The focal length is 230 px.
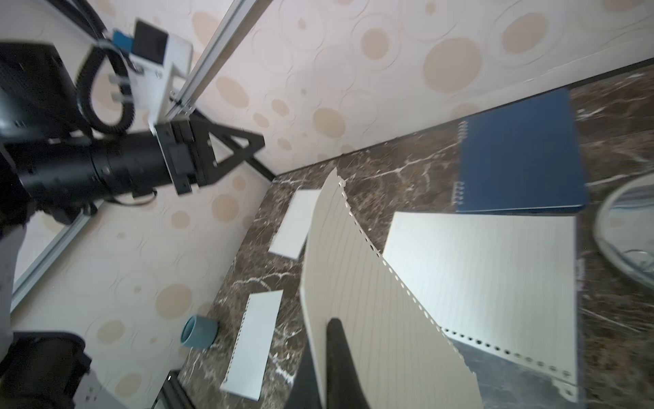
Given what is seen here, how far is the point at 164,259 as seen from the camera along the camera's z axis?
743mm

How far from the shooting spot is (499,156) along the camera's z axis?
386 millimetres

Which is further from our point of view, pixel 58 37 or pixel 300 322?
pixel 58 37

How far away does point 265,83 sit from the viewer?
641 millimetres

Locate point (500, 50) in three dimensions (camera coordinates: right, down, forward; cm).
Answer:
(31.3, -25.3, 40.8)

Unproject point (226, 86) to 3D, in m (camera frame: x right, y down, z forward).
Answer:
(-0.301, -0.332, 0.699)

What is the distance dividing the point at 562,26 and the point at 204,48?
2.396 feet

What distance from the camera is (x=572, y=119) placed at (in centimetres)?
34.4

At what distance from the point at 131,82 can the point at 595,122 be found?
0.59 metres

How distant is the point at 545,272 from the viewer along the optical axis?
11.14 inches

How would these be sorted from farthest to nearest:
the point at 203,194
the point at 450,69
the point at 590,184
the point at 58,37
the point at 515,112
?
1. the point at 203,194
2. the point at 58,37
3. the point at 450,69
4. the point at 515,112
5. the point at 590,184

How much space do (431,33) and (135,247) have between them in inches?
36.19

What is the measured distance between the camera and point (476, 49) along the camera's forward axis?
41.9 cm

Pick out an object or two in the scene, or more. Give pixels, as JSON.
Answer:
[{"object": "torn lined page", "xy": [372, 300]}]

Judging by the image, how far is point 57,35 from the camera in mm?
566

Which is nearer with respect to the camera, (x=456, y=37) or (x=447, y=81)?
(x=456, y=37)

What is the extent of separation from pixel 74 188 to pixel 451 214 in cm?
48.3

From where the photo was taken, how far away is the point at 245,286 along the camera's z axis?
0.70 m
